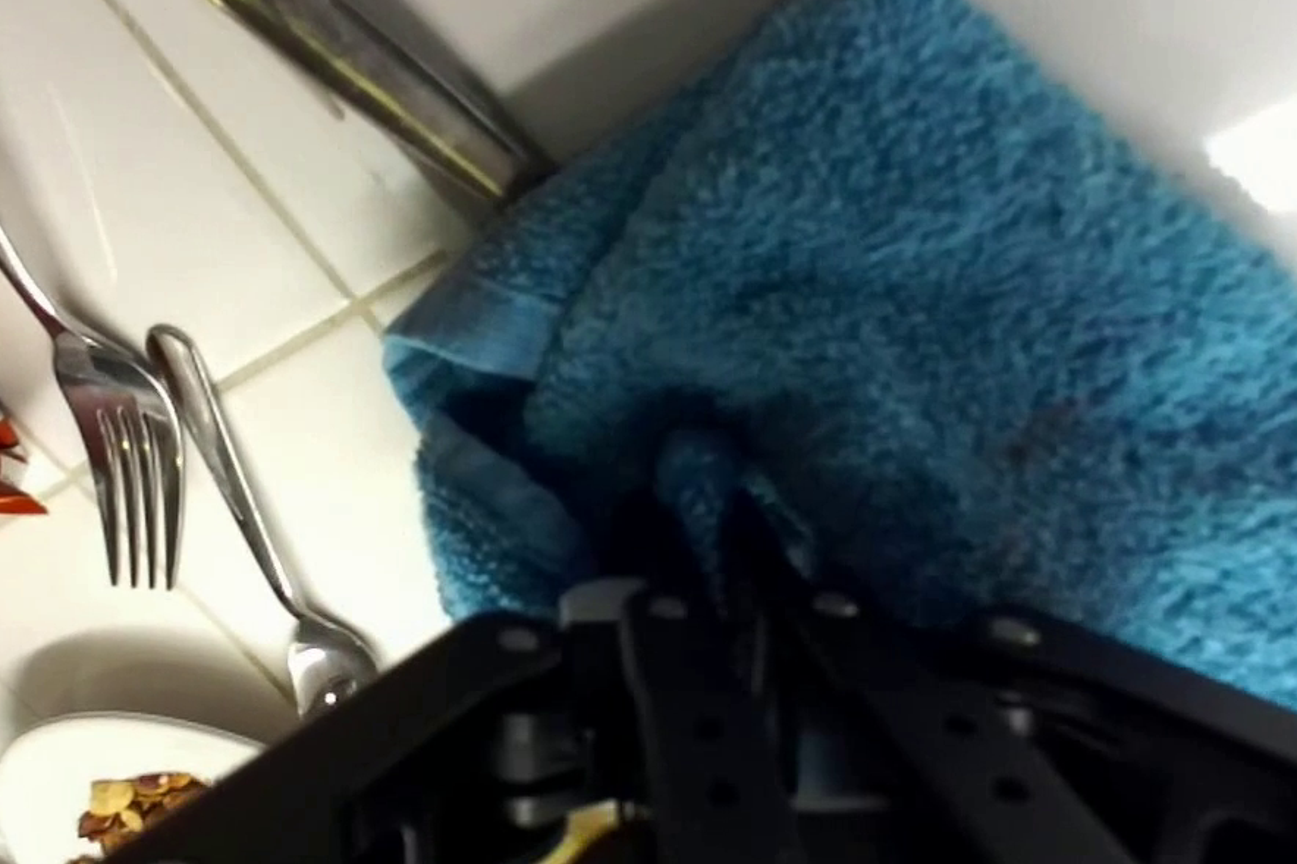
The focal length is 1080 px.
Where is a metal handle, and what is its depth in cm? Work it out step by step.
Position in the image: (339, 53)
Edges: (302, 69), (351, 7)
Size in the image = sqrt((351 - 302)^2 + (69 - 7)^2) = 79 px
Actual size ≈ 1.3 cm
Depth = focal length * actual size / size in the image = 1080 * 1.3 / 79 = 17.8 cm
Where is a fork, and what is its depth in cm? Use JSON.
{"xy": [110, 390], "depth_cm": 24.6}
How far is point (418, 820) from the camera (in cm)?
10.2
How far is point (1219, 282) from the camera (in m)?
0.144
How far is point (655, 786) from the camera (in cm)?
8.9
